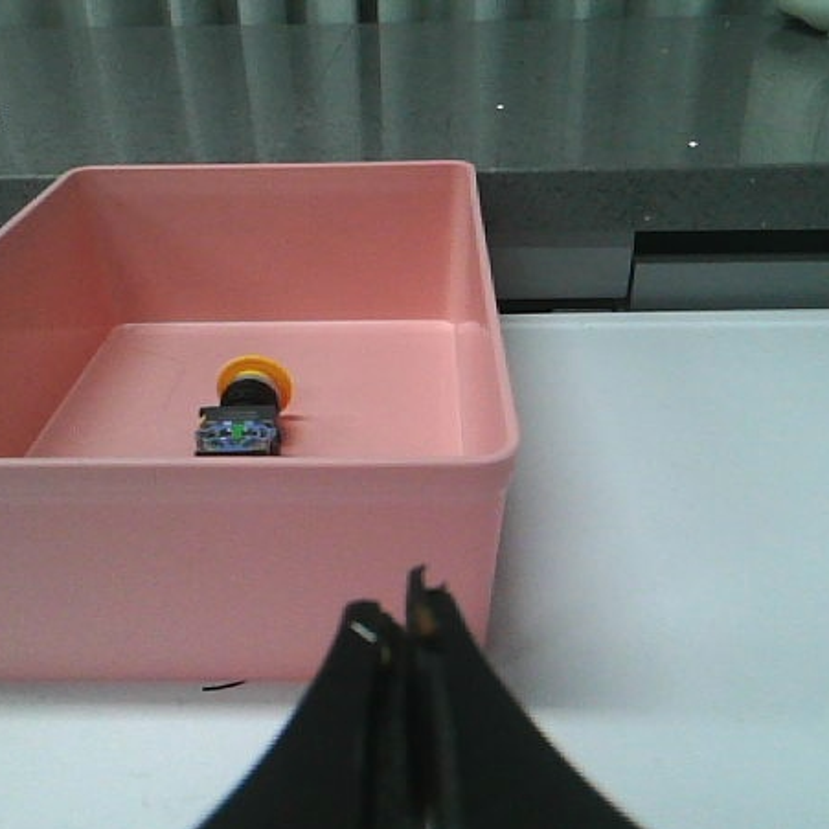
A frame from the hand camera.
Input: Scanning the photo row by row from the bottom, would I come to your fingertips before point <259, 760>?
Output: No.
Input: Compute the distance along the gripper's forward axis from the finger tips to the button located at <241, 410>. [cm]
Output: Close to 30.3 centimeters.
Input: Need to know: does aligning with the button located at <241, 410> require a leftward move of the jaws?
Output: yes
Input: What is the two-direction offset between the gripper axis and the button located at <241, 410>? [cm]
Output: Move the gripper 7.3 centimeters left and 7.5 centimeters down.
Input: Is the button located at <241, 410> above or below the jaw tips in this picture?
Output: The button located at <241, 410> appears above the jaw tips in the picture.
